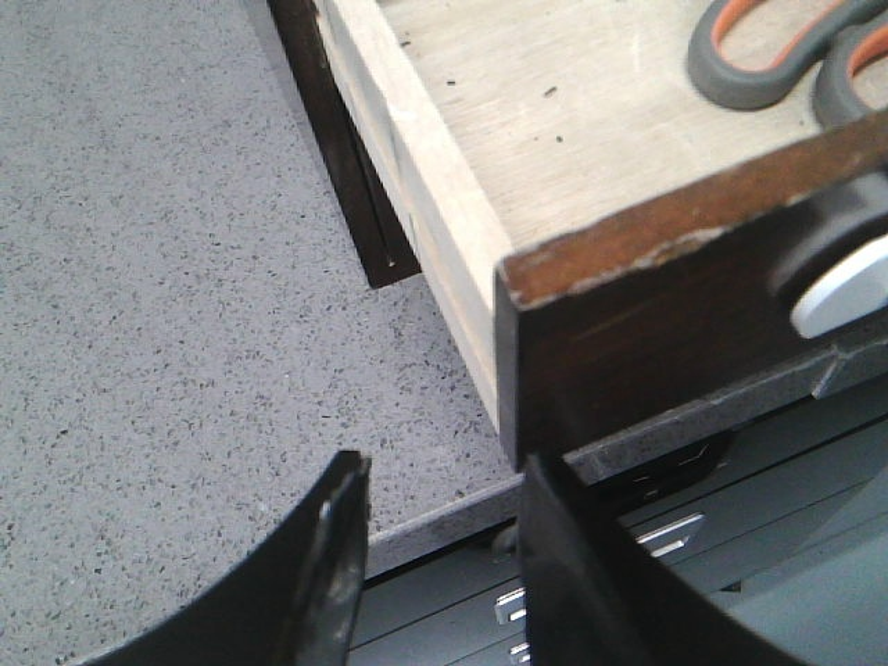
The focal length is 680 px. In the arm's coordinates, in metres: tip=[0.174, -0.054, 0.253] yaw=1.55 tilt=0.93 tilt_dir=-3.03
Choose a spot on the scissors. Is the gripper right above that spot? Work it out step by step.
Scissors: at (849, 35)
Where the gripper would land: (496, 625)
Offset right in the picture ≈ 0.112 m
Offset up in the picture ≈ 0.139 m
Picture right, in the arm's axes = (cos(yaw), sin(yaw)) = (cos(1.55), sin(1.55)) = (0.021, 1.000)
Picture up, in the arm's axes = (-sin(yaw), cos(yaw)) = (-1.000, 0.021)
Move = offset right × picture right + offset up × picture up = 0.112 × (0.021, 1.000) + 0.139 × (-1.000, 0.021) = (-0.137, 0.115) m
Goal = tip + move = (0.174, -0.054) + (-0.137, 0.115) = (0.037, 0.061) m
Length of the move = √((-0.137)² + 0.115²) = 0.179 m
Lined up (within 0.02 m)? 0.179 ≥ 0.02, so no
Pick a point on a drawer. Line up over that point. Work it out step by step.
Drawer: at (620, 236)
Where the gripper would land: (496, 625)
Offset right in the picture ≈ 0.029 m
Offset up in the picture ≈ 0.025 m
Picture right, in the arm's axes = (cos(yaw), sin(yaw)) = (cos(1.55), sin(1.55)) = (0.021, 1.000)
Picture up, in the arm's axes = (-sin(yaw), cos(yaw)) = (-1.000, 0.021)
Move = offset right × picture right + offset up × picture up = 0.029 × (0.021, 1.000) + 0.025 × (-1.000, 0.021) = (-0.024, 0.030) m
Goal = tip + move = (0.174, -0.054) + (-0.024, 0.030) = (0.150, -0.024) m
Length of the move = √((-0.024)² + 0.030²) = 0.038 m
Lined up already (within 0.02 m)? 0.038 ≥ 0.02, so no
